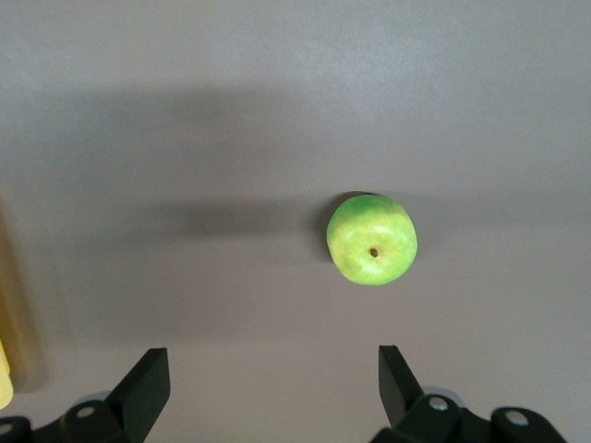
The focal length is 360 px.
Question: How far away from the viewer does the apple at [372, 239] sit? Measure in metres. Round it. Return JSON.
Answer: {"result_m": 0.30}

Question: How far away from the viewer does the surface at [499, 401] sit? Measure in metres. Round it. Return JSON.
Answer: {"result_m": 0.46}

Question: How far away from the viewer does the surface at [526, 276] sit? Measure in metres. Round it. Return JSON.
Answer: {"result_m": 0.39}

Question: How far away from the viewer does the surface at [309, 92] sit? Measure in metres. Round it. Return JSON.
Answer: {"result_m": 0.32}

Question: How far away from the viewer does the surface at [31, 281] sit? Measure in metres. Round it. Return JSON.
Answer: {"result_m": 0.38}

